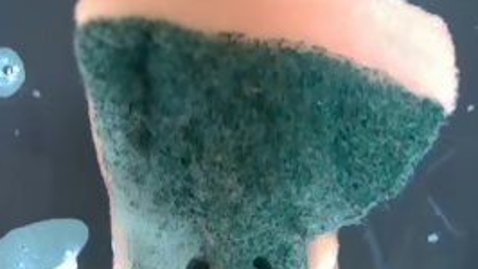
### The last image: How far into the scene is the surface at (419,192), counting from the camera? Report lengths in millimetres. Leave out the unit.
160

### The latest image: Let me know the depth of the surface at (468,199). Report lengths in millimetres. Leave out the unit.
159

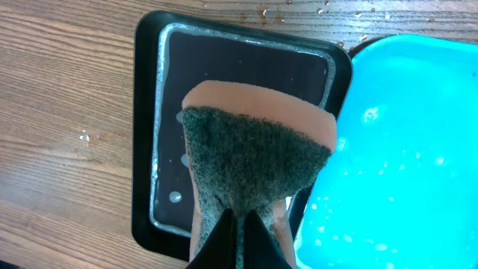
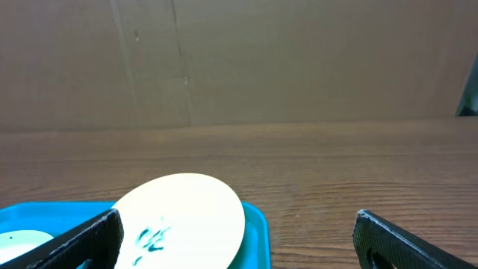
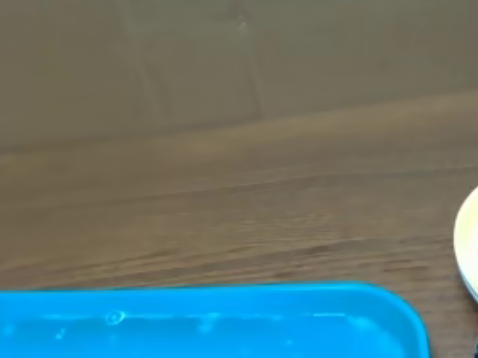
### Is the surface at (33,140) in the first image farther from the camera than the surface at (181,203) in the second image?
No.

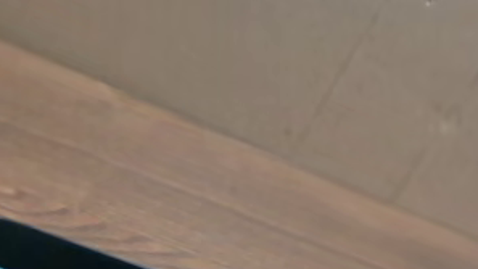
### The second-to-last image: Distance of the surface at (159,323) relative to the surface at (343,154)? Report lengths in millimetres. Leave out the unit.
252

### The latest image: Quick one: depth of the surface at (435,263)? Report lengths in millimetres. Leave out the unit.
576

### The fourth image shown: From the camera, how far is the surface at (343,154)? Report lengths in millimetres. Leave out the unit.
526

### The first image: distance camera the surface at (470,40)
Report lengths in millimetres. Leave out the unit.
147

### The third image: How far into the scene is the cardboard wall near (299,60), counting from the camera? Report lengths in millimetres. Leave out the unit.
564

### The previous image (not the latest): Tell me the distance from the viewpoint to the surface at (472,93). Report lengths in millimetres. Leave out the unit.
568

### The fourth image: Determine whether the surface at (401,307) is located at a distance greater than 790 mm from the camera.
No.

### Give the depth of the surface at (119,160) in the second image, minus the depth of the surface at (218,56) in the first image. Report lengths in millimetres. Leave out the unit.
205

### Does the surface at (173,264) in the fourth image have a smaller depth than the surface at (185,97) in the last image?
Yes.

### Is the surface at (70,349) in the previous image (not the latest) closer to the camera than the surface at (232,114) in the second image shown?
No.

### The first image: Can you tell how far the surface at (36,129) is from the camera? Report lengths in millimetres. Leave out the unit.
165

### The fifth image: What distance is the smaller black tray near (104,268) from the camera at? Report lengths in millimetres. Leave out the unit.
288

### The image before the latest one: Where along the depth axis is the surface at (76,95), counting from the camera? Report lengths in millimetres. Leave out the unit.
705

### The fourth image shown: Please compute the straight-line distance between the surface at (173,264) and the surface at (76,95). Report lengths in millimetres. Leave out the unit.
363

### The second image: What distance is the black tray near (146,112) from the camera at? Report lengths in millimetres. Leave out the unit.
255

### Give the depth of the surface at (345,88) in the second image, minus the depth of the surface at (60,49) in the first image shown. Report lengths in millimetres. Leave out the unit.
43

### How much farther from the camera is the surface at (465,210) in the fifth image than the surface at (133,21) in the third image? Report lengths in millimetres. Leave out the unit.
129

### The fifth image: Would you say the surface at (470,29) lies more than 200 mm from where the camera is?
Yes.

